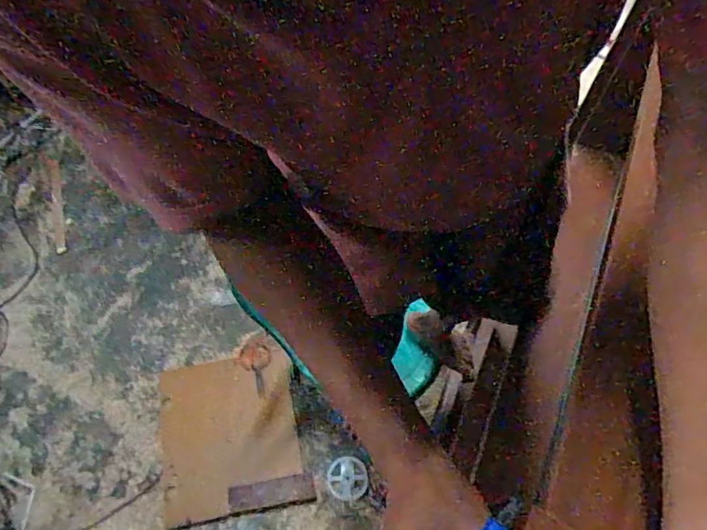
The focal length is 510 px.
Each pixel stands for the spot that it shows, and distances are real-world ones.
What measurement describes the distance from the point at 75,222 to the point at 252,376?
871mm

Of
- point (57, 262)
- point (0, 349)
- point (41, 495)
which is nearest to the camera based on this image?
point (41, 495)

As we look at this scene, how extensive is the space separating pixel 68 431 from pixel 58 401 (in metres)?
0.101

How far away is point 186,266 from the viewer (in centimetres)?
180.5

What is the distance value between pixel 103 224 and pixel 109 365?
1.739ft

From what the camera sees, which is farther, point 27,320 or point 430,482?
point 27,320

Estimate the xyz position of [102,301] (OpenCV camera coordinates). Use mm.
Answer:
(-844, 124, 1731)

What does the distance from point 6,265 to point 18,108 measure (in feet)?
1.989

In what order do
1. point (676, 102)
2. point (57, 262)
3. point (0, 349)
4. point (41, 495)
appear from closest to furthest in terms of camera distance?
point (676, 102) → point (41, 495) → point (0, 349) → point (57, 262)

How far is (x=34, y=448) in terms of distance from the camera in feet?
4.833

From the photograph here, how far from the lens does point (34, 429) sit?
4.890 feet

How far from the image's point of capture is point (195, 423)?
157.6 centimetres

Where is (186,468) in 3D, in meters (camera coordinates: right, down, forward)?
(-0.484, 0.588, 1.489)

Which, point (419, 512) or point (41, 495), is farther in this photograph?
point (41, 495)

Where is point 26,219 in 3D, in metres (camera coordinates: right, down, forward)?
(-1.189, -0.165, 1.870)

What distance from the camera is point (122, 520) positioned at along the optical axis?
1.436m

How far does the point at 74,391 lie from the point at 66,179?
819 millimetres

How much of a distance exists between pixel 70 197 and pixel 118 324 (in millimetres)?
546

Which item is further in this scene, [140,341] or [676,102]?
[140,341]

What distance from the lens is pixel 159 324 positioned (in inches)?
67.40

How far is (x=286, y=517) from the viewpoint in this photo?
4.751 feet

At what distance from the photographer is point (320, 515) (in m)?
1.459

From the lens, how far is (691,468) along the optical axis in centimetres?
28.3
